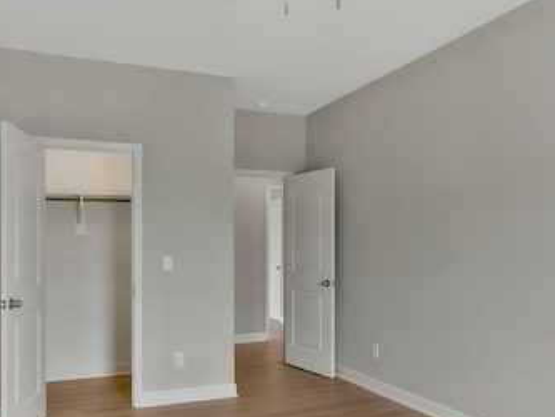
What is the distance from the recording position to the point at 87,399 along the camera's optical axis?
374 centimetres

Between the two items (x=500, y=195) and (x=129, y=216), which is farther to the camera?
(x=129, y=216)

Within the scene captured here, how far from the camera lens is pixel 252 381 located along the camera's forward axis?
4.46 m

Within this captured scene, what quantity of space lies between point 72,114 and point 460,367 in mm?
3447

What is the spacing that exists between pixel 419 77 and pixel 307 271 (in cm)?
211

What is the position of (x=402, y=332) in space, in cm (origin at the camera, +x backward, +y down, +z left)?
(-391, 104, -103)

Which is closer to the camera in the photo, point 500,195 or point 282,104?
point 500,195

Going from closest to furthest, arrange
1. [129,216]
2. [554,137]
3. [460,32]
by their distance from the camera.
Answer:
1. [554,137]
2. [460,32]
3. [129,216]

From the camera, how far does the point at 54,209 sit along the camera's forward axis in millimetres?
4462

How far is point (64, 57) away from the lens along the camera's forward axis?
367cm

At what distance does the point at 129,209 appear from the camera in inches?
186

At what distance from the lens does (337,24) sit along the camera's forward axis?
3313 millimetres

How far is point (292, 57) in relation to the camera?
3.84 m

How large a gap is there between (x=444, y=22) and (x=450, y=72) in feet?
1.39

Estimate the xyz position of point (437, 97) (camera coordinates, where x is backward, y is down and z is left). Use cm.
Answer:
(-376, -81, -119)

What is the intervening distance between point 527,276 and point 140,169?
2854 mm

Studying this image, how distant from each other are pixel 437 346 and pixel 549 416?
35.4 inches

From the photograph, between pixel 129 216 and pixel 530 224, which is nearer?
pixel 530 224

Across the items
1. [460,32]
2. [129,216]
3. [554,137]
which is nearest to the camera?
[554,137]

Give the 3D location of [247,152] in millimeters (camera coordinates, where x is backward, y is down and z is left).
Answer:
(-5093, -569, 331)

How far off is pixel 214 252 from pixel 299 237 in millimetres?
1317

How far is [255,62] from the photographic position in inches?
153

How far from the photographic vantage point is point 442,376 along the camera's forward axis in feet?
11.5
